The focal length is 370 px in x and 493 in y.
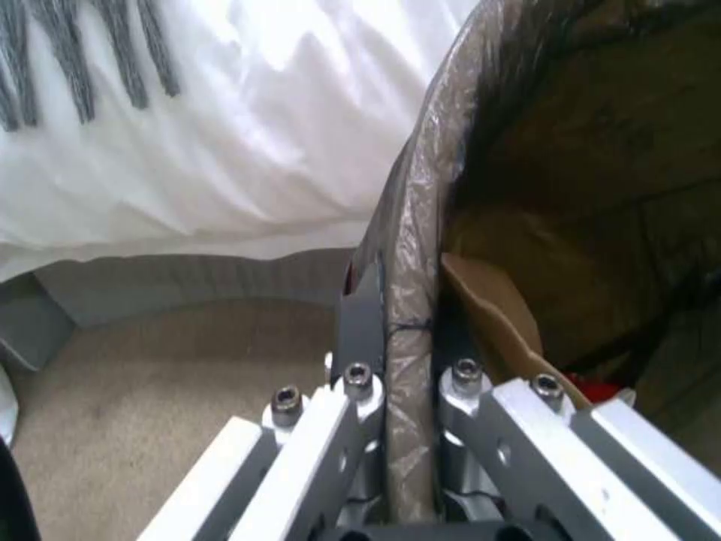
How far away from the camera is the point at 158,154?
394mm

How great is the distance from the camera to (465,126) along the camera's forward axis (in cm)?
12.4

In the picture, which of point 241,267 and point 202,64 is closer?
point 202,64

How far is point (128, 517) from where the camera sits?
53.5 centimetres

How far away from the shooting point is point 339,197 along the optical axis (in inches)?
16.24

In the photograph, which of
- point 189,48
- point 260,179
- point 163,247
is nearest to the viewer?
point 189,48

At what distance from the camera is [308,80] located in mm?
349

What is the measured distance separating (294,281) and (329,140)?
34.0 centimetres

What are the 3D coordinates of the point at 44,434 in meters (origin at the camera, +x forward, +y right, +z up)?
(0.604, -0.524, -0.204)

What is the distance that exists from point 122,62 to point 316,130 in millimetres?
191

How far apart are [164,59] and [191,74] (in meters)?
0.02

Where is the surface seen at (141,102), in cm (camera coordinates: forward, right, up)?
(36.3, -21.7, 12.8)

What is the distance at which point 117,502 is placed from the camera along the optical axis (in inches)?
21.46

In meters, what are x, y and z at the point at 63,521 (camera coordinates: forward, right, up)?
(0.533, -0.435, -0.275)

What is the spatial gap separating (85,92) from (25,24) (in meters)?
0.06

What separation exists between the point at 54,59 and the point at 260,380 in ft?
1.43

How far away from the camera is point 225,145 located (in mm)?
385

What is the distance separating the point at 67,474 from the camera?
22.39 inches

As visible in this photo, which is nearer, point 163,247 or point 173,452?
point 163,247

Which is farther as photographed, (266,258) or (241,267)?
(241,267)

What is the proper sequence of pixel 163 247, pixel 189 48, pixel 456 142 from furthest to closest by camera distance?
pixel 163 247 > pixel 189 48 > pixel 456 142

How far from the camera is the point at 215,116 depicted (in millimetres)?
371

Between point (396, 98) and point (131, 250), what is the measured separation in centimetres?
39.2
